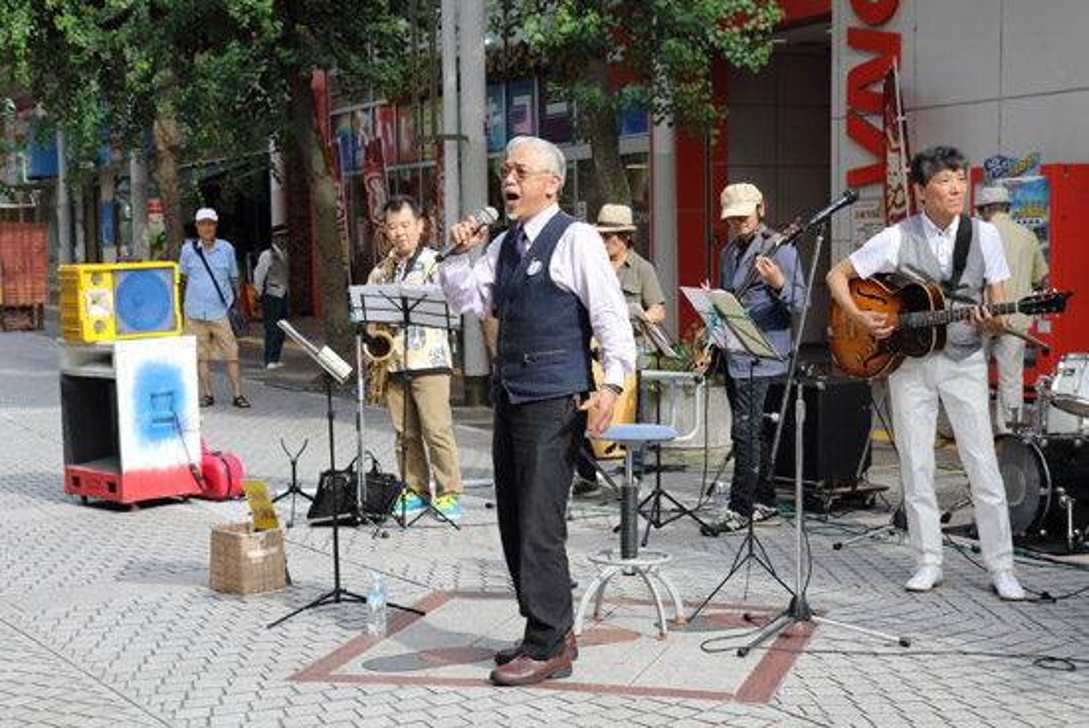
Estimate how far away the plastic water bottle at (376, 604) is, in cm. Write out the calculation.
Endpoints: (376, 572), (376, 636)
Physical span ≈ 27.8 cm
Span in the image = 636 - 572 = 64 px
Focal length ≈ 1460 px
Distance from the camera = focal length * physical span / span in the image = 1460 * 27.8 / 64 = 634.2 cm
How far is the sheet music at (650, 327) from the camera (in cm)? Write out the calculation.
Endpoints: (629, 304), (674, 357)
Physical span ≈ 41.2 cm
Span in the image = sqrt((674 - 629)^2 + (357 - 304)^2) = 70 px
Distance from the camera = focal length * physical span / span in the image = 1460 * 41.2 / 70 = 859.3 cm
